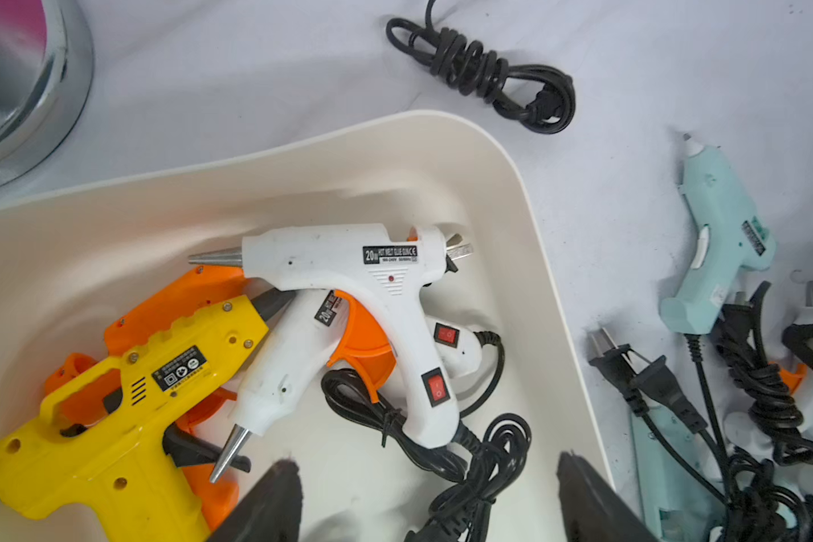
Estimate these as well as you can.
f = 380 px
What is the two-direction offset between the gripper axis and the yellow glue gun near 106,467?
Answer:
left: 12.9 centimetres and down: 5.6 centimetres
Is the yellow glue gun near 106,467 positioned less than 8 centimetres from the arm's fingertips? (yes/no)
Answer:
no
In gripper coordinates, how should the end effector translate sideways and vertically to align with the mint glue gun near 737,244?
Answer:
right: 23.9 centimetres and down: 3.4 centimetres
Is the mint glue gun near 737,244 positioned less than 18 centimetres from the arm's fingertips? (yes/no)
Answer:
no
